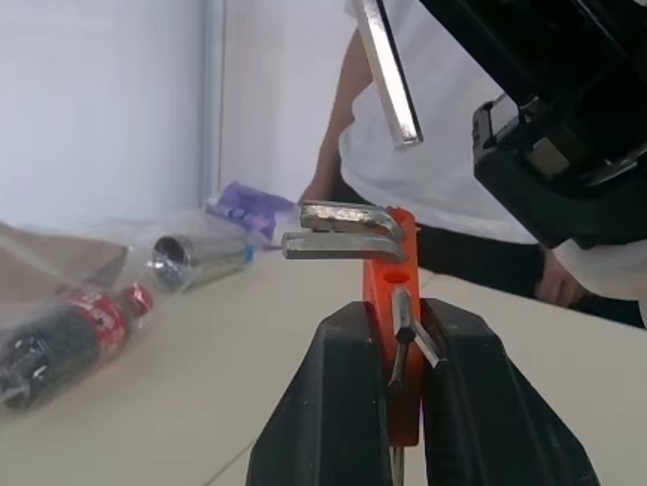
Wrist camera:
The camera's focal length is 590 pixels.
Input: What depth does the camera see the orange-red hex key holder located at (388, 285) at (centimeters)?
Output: 8.9
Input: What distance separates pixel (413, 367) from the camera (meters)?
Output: 0.080
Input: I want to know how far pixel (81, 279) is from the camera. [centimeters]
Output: 49.1
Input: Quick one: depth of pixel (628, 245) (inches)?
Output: 5.1
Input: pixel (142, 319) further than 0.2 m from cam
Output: yes
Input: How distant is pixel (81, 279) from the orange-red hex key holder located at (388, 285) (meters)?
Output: 0.453
